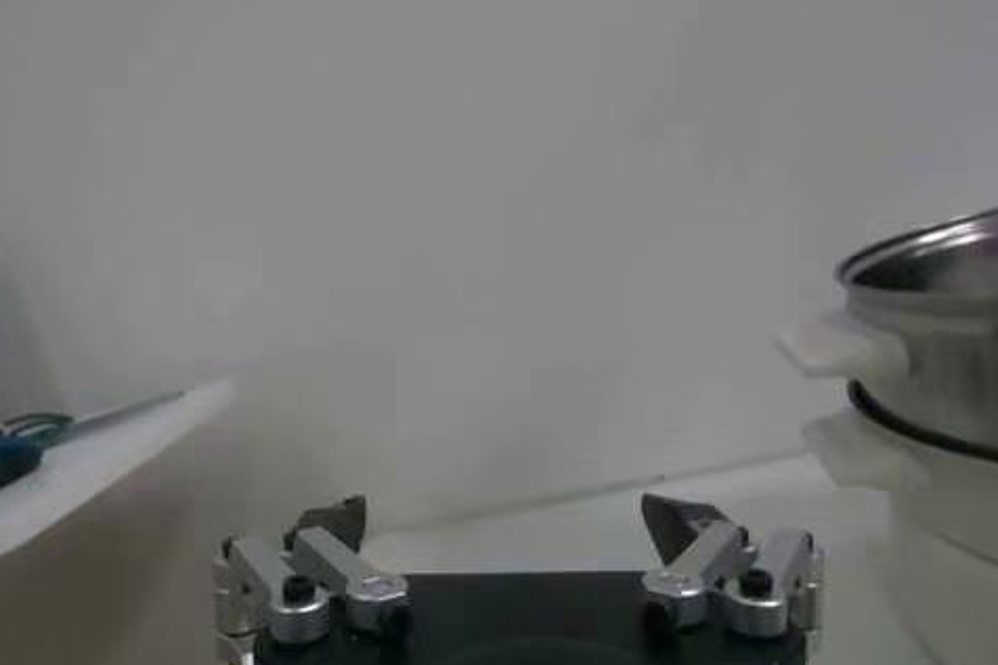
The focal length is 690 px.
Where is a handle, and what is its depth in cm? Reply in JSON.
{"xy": [833, 347], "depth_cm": 34.6}
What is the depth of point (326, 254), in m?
0.693
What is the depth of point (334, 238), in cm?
68.8
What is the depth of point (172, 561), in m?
0.786
